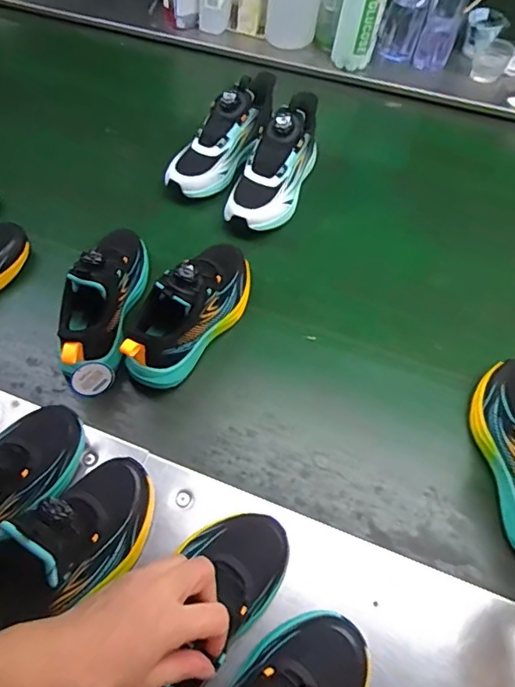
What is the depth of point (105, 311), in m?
0.595
